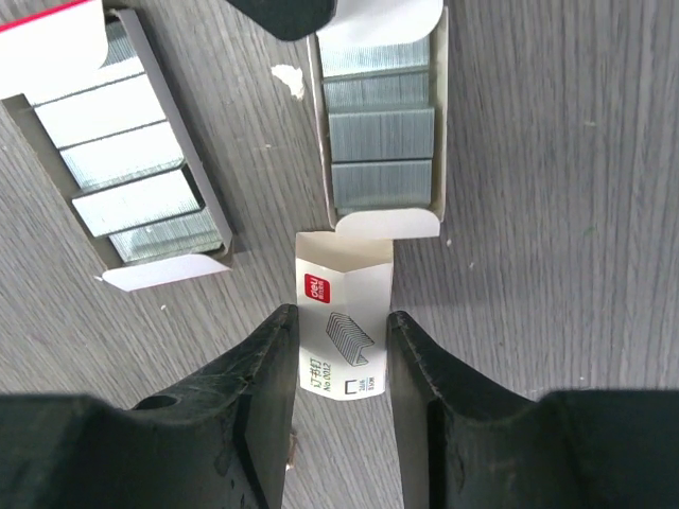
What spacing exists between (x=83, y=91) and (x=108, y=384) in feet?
0.40

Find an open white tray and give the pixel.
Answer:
[379, 117]

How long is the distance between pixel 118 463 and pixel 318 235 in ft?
0.32

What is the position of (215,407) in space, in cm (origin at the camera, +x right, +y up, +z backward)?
(-1.8, -2.3, -6.8)

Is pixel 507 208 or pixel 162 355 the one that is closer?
pixel 507 208

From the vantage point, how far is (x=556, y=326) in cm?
15.9

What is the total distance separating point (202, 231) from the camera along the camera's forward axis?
0.14 m

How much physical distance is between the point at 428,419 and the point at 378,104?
0.248 ft

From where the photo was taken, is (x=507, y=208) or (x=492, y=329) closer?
(x=507, y=208)

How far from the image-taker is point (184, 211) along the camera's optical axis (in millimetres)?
130

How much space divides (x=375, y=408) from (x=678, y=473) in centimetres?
16.3

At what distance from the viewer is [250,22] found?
11.7 centimetres

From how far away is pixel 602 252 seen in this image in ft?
0.47

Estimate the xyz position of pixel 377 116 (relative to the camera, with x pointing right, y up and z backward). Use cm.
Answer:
(0.9, 3.4, -11.2)

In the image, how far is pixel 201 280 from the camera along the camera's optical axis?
0.519 feet

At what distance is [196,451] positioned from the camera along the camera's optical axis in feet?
0.17

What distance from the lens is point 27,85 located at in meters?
0.11

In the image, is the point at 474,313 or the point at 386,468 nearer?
the point at 474,313
